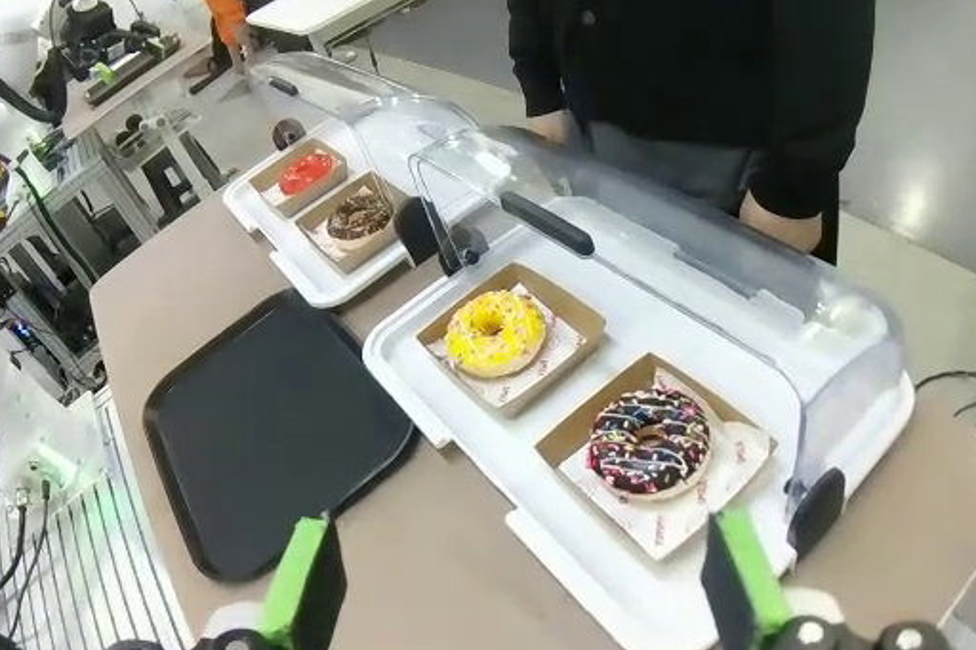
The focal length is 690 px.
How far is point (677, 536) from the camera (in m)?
0.429
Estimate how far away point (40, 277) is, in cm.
208.0
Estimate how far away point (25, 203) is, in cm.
175.5
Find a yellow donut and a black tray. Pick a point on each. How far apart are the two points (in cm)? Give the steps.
Yellow donut: pixel (498, 332), depth ≈ 61.4 cm
Black tray: pixel (273, 427), depth ≈ 66.9 cm
Gap across the image ≈ 24.3 cm
Depth gap = 66.9 − 61.4 = 5.5 cm
Distance = √(gap across the image² + depth gap²) = √(24.3² + 5.5²) = 24.9 cm
